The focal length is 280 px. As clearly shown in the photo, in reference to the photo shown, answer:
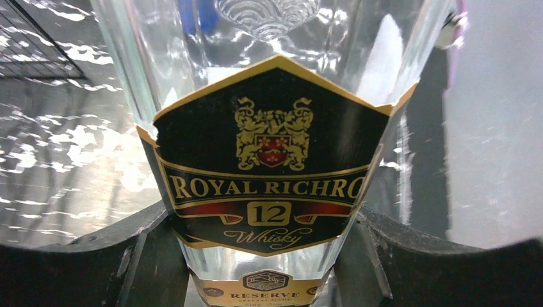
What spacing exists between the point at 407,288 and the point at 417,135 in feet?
1.002

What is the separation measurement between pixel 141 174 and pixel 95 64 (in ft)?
0.483

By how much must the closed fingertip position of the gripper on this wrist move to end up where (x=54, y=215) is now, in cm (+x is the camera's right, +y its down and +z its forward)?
(-19.9, 3.8, 11.1)

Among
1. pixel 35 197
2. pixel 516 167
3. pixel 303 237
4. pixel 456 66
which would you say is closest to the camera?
pixel 303 237

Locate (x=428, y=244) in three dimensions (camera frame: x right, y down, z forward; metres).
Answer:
(0.042, 0.023, 0.072)

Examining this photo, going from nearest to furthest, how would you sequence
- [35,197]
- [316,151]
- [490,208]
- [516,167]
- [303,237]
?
[316,151]
[303,237]
[35,197]
[490,208]
[516,167]

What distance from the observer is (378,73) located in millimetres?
58

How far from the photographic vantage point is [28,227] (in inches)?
10.02

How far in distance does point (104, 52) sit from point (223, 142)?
1.106 feet

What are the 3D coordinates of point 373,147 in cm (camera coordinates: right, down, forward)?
(2.5, -0.2, 6.6)

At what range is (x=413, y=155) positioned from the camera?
1.044 ft

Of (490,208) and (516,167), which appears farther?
(516,167)

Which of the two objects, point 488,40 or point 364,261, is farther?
point 488,40

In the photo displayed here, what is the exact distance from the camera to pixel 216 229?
8.3 cm

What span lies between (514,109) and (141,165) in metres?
0.462

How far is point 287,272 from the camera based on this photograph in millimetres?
98

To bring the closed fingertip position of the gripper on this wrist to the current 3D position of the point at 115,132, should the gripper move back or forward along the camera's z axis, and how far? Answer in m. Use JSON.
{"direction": "forward", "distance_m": 0.142}

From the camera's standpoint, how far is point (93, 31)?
1.078ft

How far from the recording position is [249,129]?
6.0cm

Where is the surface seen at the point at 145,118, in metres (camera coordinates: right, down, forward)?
(-0.027, -0.009, 0.062)

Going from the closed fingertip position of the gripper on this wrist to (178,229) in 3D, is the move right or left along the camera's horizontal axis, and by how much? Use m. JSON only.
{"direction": "left", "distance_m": 0.026}

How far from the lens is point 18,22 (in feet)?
1.058

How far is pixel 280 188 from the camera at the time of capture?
7.1cm

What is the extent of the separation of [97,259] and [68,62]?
33.7cm

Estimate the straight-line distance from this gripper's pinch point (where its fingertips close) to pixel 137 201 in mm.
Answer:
176

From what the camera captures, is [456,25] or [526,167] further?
[456,25]

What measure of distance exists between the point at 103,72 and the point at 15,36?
113 mm
